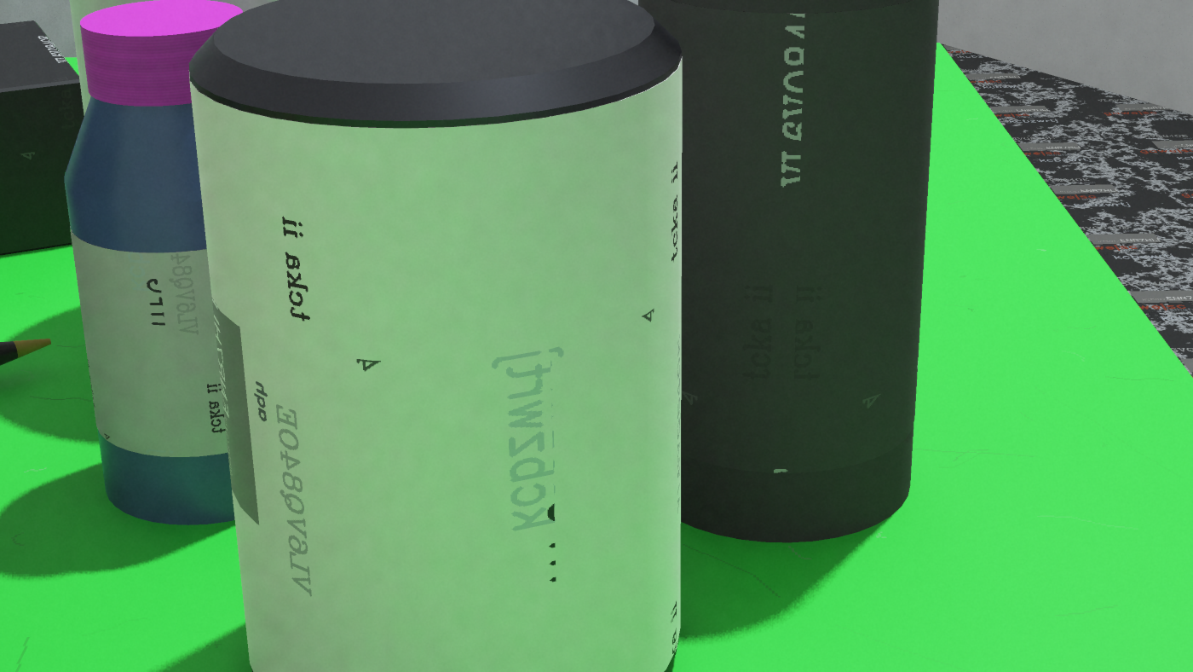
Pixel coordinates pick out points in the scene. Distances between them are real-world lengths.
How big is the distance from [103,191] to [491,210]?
0.386 ft

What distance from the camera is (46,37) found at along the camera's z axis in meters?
0.54

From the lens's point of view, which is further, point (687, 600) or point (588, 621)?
point (687, 600)

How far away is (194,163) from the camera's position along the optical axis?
339 mm

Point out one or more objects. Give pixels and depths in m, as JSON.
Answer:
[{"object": "can", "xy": [448, 330], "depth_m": 0.257}]

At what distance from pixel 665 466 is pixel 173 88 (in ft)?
0.39

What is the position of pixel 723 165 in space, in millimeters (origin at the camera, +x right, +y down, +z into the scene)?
(22, -30, 327)

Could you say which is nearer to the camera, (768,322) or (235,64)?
(235,64)

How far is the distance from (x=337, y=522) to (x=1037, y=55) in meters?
4.09

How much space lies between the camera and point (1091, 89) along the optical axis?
4.03 m

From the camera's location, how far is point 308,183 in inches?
9.92

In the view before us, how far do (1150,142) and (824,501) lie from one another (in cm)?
350.8

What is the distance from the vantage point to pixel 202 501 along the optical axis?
1.187 ft

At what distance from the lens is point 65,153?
1.653ft

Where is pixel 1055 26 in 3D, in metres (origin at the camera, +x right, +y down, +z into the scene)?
(1.023, -0.689, 4.110)

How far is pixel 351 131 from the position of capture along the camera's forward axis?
0.25 meters

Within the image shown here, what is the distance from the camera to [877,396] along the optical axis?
348mm
